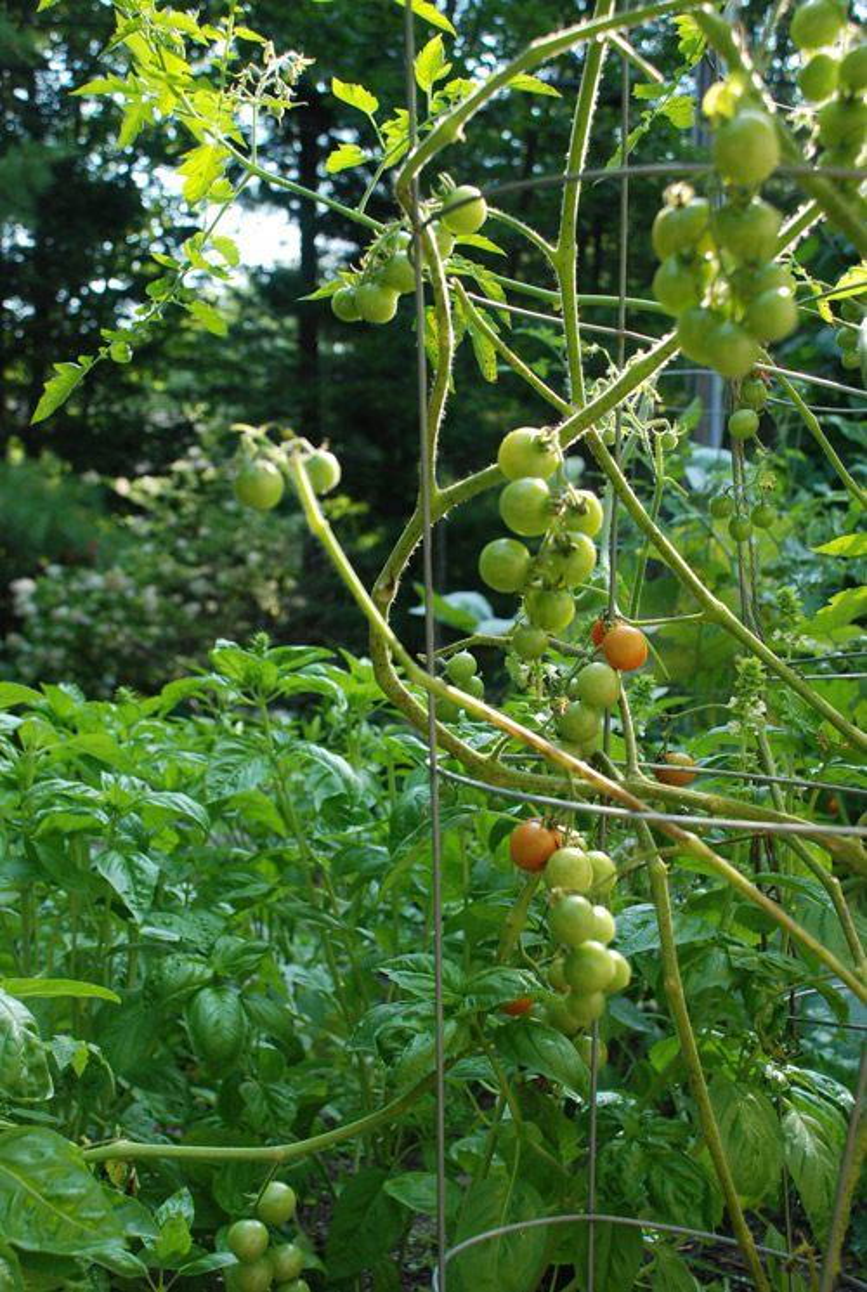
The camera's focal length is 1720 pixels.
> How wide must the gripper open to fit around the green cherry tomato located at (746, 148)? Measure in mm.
About 25 millimeters.
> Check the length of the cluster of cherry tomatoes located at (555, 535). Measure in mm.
About 100 millimeters.
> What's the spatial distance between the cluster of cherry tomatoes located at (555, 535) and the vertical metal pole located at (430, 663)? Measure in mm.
About 90 millimeters.
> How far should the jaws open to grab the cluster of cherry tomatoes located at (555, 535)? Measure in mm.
About 50 millimeters.
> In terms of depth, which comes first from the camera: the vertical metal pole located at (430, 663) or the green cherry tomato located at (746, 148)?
The green cherry tomato.
